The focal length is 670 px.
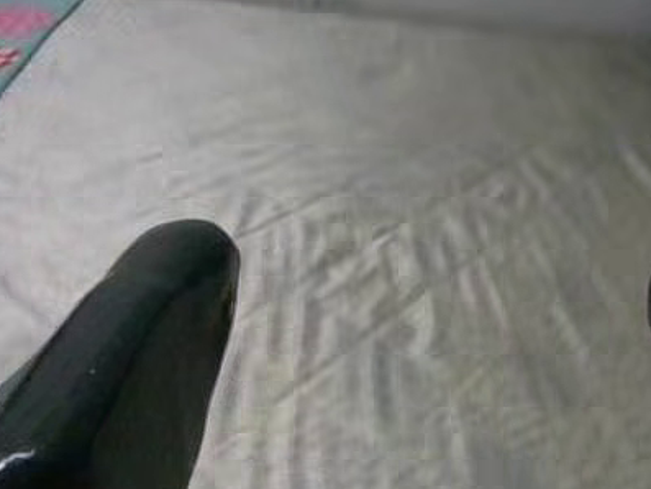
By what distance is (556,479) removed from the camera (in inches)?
20.21

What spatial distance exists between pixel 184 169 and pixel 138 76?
0.27m

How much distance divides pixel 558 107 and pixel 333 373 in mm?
736

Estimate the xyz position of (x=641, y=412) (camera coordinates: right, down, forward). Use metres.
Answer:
(0.285, 0.153, 0.577)

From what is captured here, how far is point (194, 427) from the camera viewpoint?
9.0 centimetres

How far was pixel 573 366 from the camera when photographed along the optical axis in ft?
2.02

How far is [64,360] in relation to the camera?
0.229 ft

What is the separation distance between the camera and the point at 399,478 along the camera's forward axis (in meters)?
0.51

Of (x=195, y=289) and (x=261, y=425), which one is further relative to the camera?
(x=261, y=425)

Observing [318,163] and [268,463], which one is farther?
[318,163]

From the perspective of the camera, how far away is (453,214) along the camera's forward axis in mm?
807

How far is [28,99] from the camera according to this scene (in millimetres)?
932

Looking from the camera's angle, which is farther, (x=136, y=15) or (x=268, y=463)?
(x=136, y=15)

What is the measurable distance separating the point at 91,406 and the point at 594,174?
3.167 ft

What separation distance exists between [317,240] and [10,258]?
0.30m

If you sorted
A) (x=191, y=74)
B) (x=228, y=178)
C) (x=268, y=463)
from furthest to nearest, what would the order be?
(x=191, y=74) > (x=228, y=178) > (x=268, y=463)

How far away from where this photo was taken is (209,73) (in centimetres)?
105.5

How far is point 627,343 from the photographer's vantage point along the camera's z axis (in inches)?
25.53

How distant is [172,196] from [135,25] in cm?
53.1

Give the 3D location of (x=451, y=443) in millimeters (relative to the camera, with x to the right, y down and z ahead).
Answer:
(103, 161, 534)

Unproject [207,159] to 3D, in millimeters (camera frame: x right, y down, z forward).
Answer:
(-144, -105, 850)

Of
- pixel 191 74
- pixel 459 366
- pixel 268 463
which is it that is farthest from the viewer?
pixel 191 74
